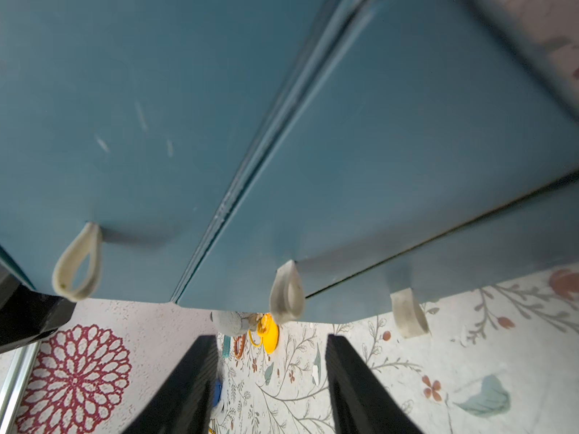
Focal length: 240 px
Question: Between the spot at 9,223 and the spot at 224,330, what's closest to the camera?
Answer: the spot at 9,223

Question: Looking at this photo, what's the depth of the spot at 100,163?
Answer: ~5.3 cm

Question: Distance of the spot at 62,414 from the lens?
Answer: ~48.1 cm

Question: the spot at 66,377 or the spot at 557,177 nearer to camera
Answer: the spot at 557,177

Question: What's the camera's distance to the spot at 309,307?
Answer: ~16.8 cm

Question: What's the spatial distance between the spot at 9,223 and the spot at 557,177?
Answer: ~16.0 cm

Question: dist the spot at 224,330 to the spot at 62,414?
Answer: ~46.4 cm

